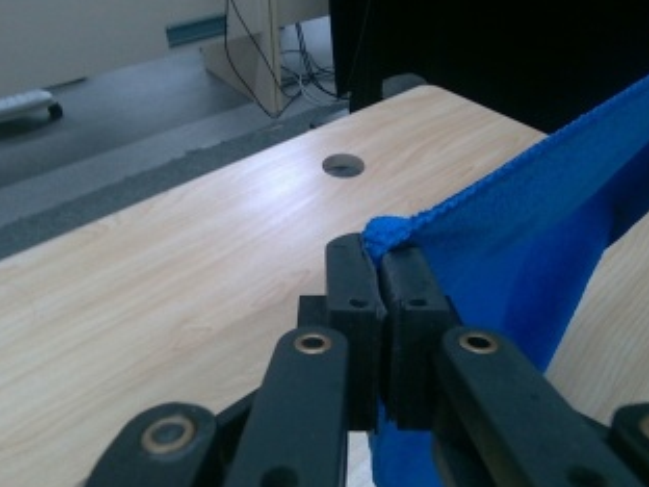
### Depth to point column 298, row 209, please. (in centimetres) A rough figure will do.
47 cm

### Calculate the distance from point column 500, row 452 to point column 489, row 53. (in centimetres) A rough figure will do.
144 cm

### What is the direct line distance between point column 533, row 284 and point column 639, row 290 in centimetres? A rough figure will do.
28 cm

### Please tell me the depth of point column 53, row 417 as seen from the camera. (in centimetres) A rough figure will do.
30 cm

### What's the straight distance from point column 298, row 209 over to point column 53, row 417 in centimetres? A rough figure will do.
27 cm

### How far back from the lens is point column 500, row 452 in centimetres? A rough figure will do.
5 cm

### Guess how far point column 533, row 284 is from the lens. (in centimetres) A rough figure will do.
19 cm

